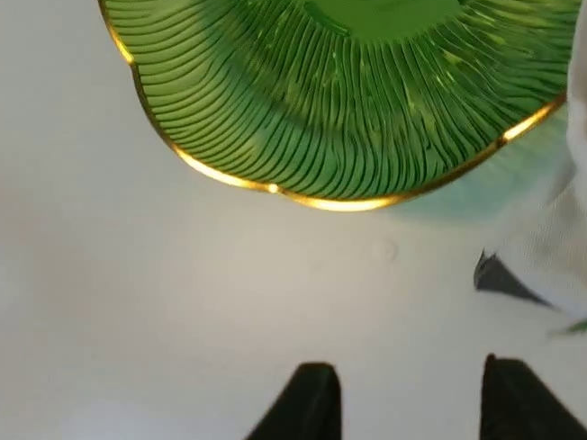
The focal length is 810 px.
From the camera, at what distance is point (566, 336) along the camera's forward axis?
293 mm

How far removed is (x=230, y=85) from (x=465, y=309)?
13.3cm

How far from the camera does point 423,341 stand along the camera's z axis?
322 mm

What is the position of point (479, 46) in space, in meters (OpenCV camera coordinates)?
(0.072, -0.067, 0.310)

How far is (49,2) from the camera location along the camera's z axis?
42.2 centimetres

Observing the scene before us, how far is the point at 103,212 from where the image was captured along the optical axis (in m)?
0.391

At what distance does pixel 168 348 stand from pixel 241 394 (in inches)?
1.62

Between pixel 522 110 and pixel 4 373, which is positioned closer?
pixel 522 110

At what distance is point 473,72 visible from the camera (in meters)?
0.310

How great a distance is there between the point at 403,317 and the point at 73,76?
20.5 cm

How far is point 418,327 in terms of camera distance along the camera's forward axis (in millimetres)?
323

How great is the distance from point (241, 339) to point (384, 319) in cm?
6.3

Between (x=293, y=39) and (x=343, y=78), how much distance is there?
0.031 metres

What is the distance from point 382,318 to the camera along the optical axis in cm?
33.0

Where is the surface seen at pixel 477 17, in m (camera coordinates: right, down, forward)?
(0.072, -0.079, 0.312)

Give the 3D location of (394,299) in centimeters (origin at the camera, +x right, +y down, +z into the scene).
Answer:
(4.1, 3.2, 32.8)

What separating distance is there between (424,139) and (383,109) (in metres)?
0.023

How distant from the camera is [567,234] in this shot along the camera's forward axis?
0.965ft

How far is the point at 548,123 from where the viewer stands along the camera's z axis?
0.302 m
